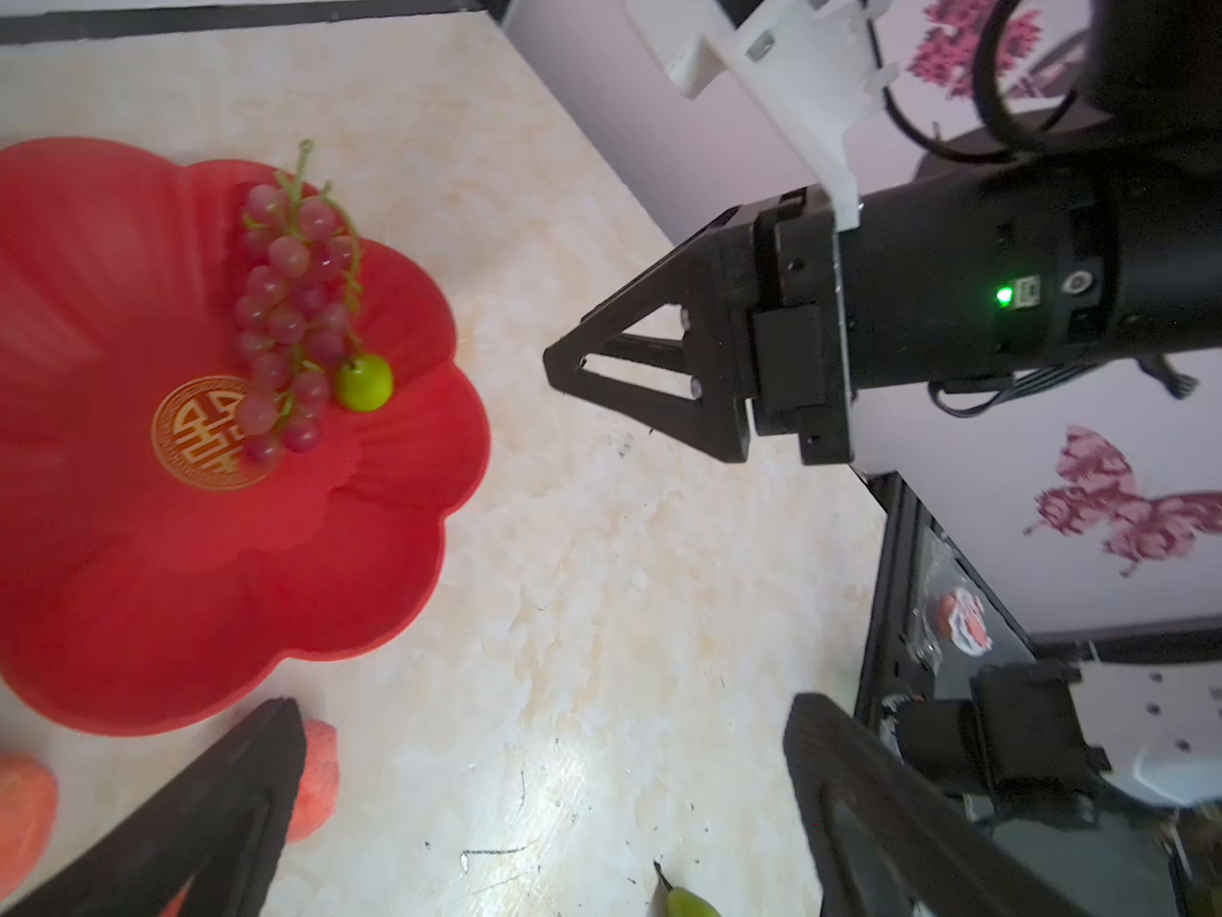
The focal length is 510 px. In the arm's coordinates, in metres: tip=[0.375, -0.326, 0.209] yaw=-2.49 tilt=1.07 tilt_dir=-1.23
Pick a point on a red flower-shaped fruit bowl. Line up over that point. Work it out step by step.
Red flower-shaped fruit bowl: pixel (36, 513)
Spot straight below the gripper: (347, 747)
Offset right in the picture ≈ -0.136 m
Offset up in the picture ≈ 0.079 m
Picture right, in the arm's axes = (cos(yaw), sin(yaw)) = (cos(-2.49), sin(-2.49)) = (-0.795, -0.606)
Picture up, in the arm's axes = (-sin(yaw), cos(yaw)) = (0.606, -0.795)
Move = offset right * picture right + offset up * picture up = -0.136 * (-0.795, -0.606) + 0.079 * (0.606, -0.795) = (0.156, 0.020) m
New position = tip + move = (0.375, -0.326) + (0.156, 0.020) = (0.531, -0.306) m
Distance to move = sqrt(0.156^2 + 0.020^2) = 0.157 m
Lined up to begin with (within 0.02 m)? 0.157 >= 0.02, so no
